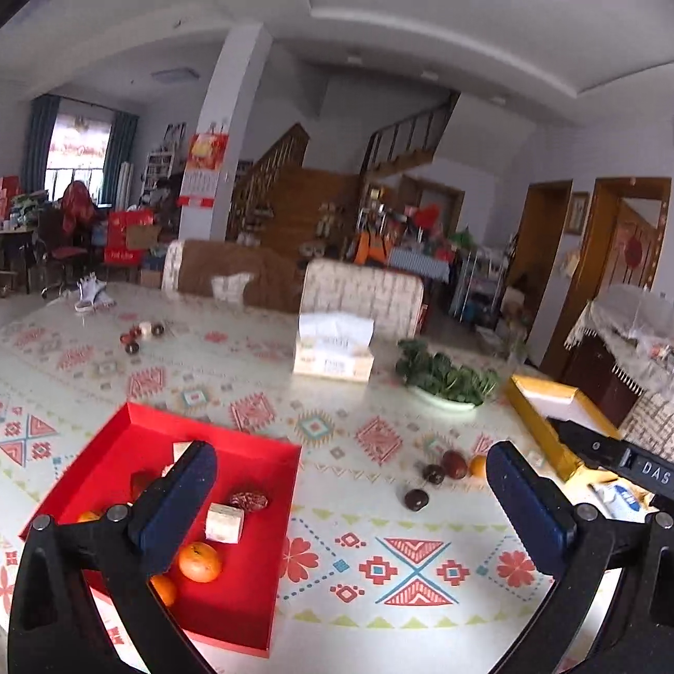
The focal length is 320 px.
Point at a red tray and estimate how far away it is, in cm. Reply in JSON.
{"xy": [101, 485], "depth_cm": 23.5}
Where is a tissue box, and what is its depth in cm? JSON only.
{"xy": [314, 361], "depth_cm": 54.4}
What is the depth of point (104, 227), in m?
2.532
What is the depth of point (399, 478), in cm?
37.4
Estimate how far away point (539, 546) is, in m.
0.065
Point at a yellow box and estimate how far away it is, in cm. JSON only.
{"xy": [567, 466], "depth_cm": 39.9}
